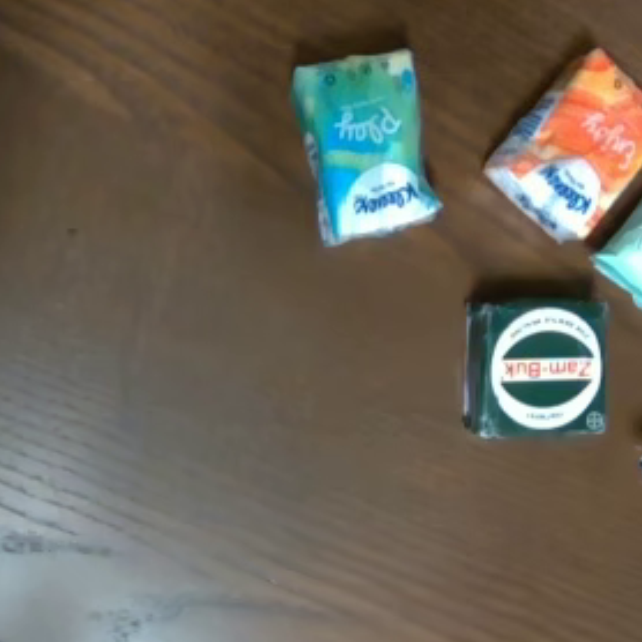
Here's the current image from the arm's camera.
Q: What's the minimum gripper opening that fits around the orange packet in inches? Digits only.
A: 2.9
